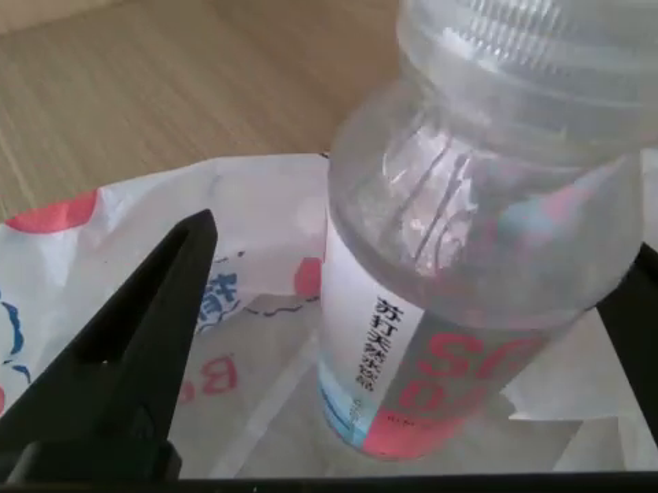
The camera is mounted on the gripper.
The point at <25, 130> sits 28.9 centimetres from the camera.
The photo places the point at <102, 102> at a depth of 30.8 centimetres.
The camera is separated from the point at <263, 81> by 32.8 centimetres.
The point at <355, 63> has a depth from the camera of 34.6 centimetres.
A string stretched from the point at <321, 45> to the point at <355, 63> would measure 3.4 centimetres.
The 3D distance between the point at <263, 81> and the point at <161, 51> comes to 8.6 centimetres.
